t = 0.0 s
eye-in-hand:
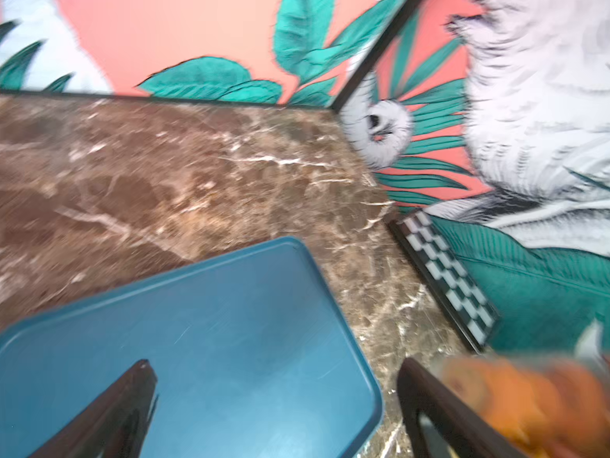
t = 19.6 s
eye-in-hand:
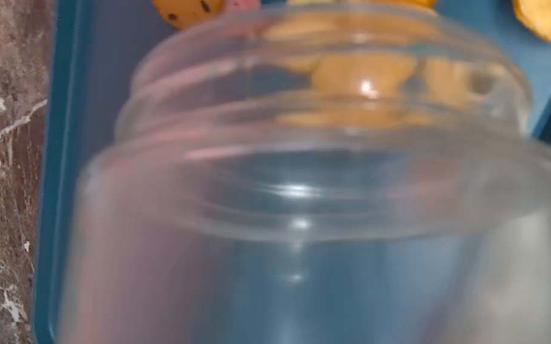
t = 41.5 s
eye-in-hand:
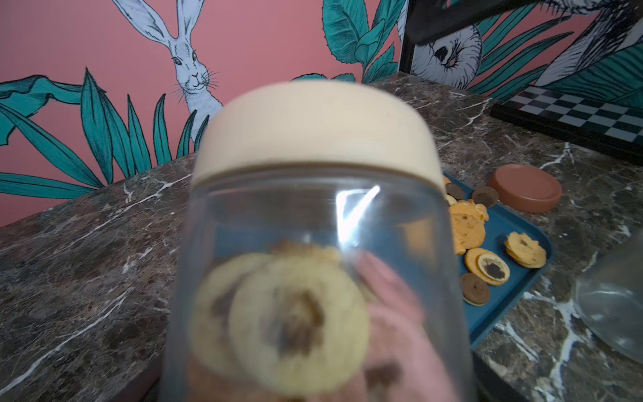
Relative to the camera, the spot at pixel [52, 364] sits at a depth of 241 millimetres.
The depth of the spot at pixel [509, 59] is 564 millimetres.
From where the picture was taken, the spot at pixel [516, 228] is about 300 millimetres away.
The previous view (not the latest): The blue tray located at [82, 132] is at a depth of 279 millimetres.
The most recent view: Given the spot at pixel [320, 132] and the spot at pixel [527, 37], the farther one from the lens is the spot at pixel [527, 37].
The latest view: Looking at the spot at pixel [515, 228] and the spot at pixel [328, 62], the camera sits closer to the spot at pixel [515, 228].
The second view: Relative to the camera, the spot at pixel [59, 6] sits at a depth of 256 millimetres.
